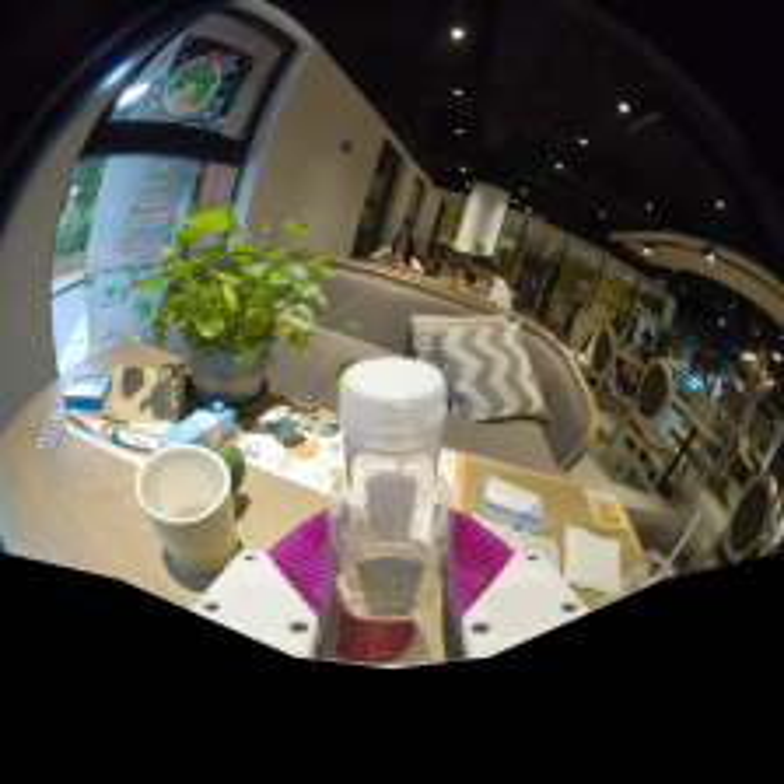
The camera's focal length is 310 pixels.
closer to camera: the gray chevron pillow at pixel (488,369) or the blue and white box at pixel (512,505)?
The blue and white box.

